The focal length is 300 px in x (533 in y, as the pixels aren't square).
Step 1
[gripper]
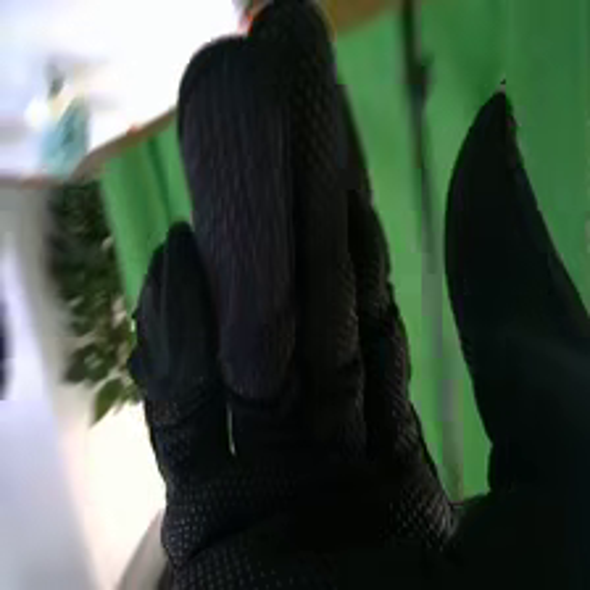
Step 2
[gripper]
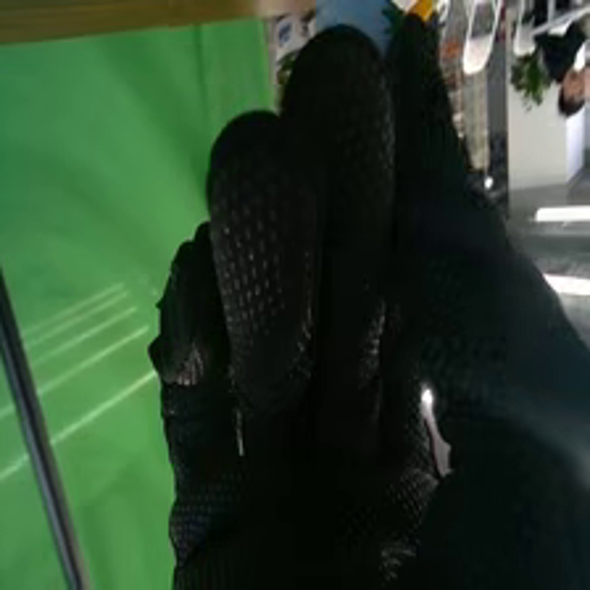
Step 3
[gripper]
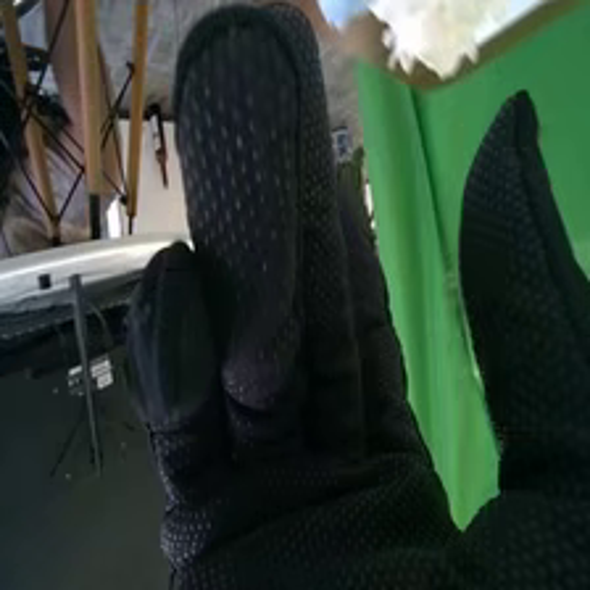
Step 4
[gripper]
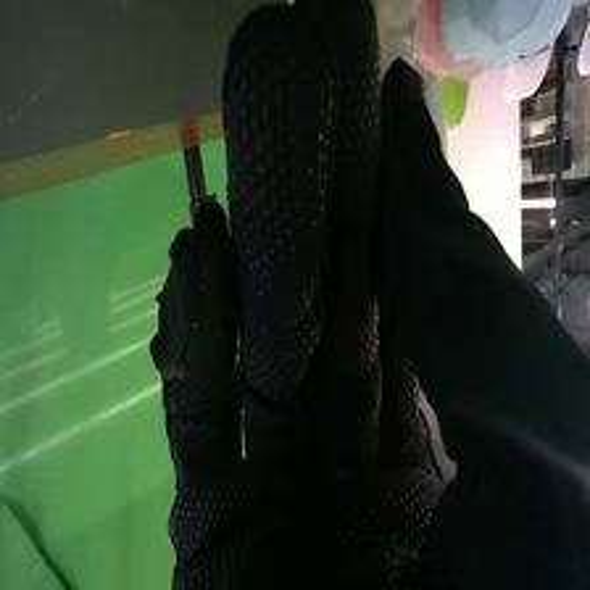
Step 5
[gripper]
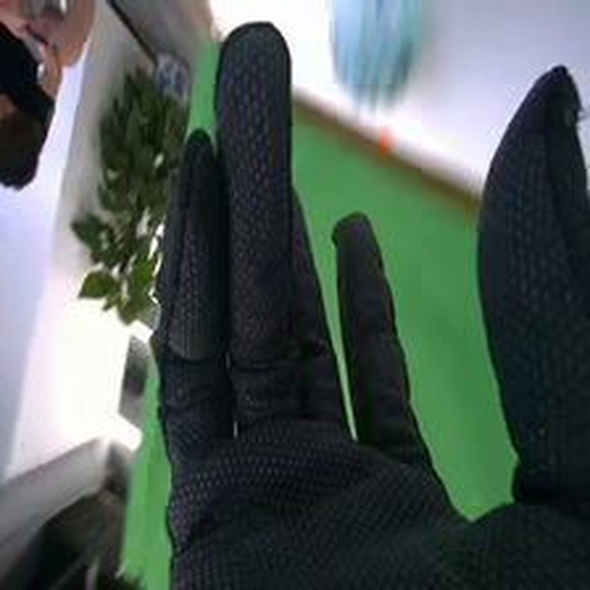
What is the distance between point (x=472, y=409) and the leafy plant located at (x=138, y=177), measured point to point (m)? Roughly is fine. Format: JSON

{"estimate_m": 2.7}

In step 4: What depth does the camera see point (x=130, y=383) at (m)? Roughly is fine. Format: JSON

{"estimate_m": 1.2}

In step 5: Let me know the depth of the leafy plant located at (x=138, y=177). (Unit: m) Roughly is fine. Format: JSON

{"estimate_m": 2.6}

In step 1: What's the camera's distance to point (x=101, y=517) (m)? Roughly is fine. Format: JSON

{"estimate_m": 2.7}

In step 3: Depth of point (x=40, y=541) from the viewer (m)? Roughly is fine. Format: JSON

{"estimate_m": 0.6}

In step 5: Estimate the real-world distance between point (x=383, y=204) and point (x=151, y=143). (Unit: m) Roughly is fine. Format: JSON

{"estimate_m": 2.3}

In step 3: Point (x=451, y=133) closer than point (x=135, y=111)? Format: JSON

{"estimate": false}

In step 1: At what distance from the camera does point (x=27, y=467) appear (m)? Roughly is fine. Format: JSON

{"estimate_m": 2.5}

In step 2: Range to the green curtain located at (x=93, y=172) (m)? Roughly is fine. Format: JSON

{"estimate_m": 1.0}

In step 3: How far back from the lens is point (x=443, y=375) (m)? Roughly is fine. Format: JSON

{"estimate_m": 1.2}

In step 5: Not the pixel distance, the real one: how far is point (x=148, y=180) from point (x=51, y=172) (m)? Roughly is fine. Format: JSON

{"estimate_m": 0.7}

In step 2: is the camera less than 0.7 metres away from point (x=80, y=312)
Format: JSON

{"estimate": false}

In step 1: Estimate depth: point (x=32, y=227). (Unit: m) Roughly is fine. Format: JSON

{"estimate_m": 2.5}

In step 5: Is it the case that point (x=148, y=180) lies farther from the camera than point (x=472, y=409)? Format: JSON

{"estimate": true}

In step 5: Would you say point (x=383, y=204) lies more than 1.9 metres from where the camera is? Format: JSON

{"estimate": false}

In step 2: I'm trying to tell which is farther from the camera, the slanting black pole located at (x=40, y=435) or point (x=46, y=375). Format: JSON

{"estimate": "point (x=46, y=375)"}

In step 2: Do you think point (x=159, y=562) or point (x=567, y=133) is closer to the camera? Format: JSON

{"estimate": "point (x=159, y=562)"}

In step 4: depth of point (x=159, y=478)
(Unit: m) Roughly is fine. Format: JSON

{"estimate_m": 1.3}

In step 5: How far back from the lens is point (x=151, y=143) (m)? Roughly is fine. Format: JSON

{"estimate_m": 2.6}

